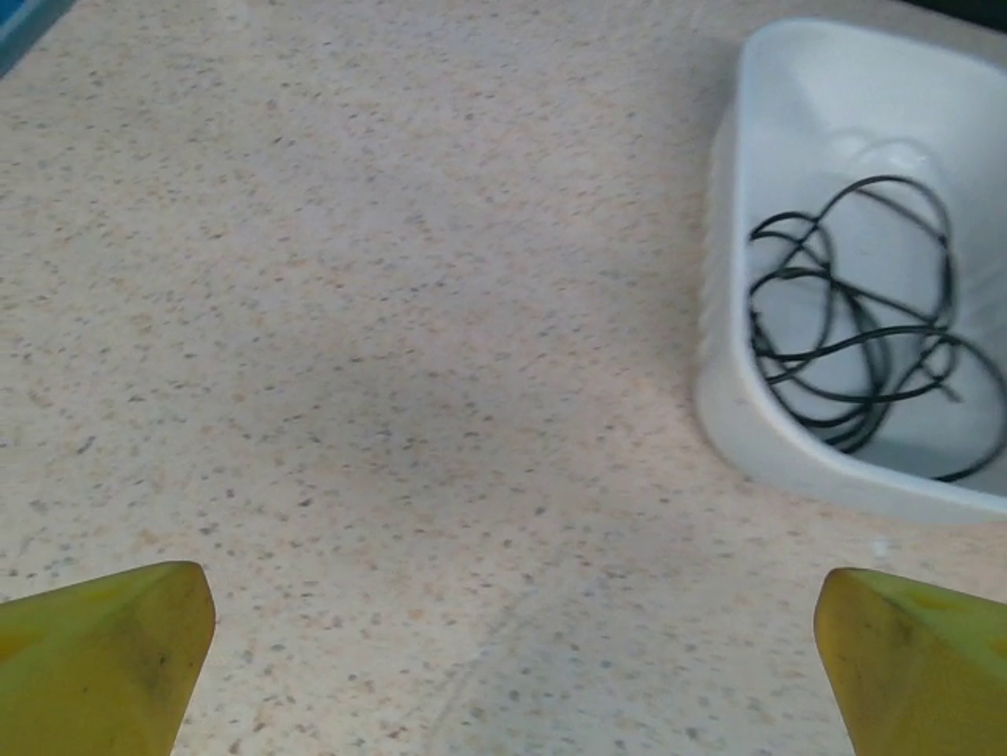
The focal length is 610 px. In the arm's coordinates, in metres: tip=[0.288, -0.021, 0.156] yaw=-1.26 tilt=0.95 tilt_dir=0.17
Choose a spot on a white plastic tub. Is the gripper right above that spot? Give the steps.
White plastic tub: pixel (841, 103)
Going straight down, the gripper lands at: (439, 650)
Gap right in the picture ≈ 0.204 m
Gap up in the picture ≈ 0.278 m
Picture right, in the arm's axes = (cos(yaw), sin(yaw)) = (cos(-1.26), sin(-1.26)) = (0.306, -0.952)
Picture up, in the arm's axes = (-sin(yaw), cos(yaw)) = (0.952, 0.306)
Move = gap right × picture right + gap up × picture up = 0.204 × (0.306, -0.952) + 0.278 × (0.952, 0.306) = (0.327, -0.109) m
New position = tip + move = (0.288, -0.021) + (0.327, -0.109) = (0.615, -0.130) m
Distance to move = √(0.327² + (-0.109)²) = 0.345 m
Lined up (within 0.02 m)? 0.345 ≥ 0.02, so no
